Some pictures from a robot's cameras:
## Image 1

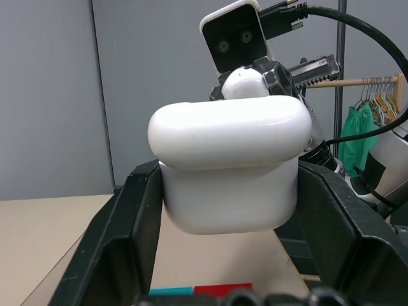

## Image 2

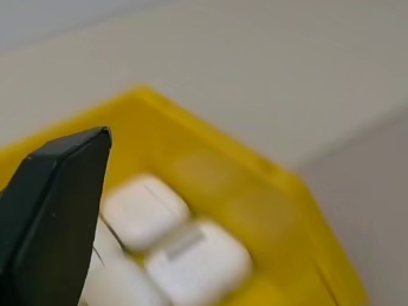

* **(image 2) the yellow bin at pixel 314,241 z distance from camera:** 0.207 m.
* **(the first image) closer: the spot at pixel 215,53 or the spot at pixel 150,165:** The spot at pixel 150,165.
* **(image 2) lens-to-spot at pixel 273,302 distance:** 0.235 m.
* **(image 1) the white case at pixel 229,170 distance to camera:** 0.085 m.
